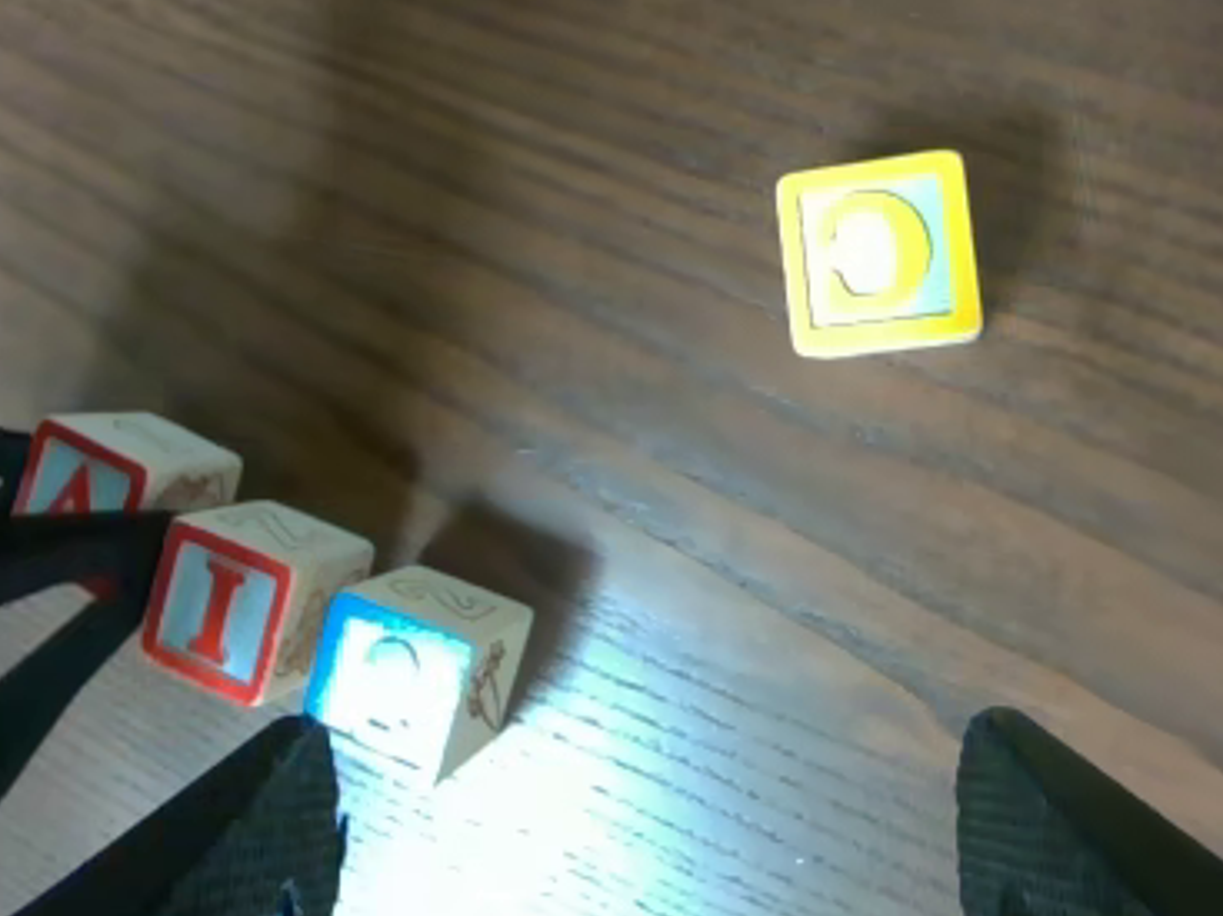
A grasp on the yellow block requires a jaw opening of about 1.1 inches.
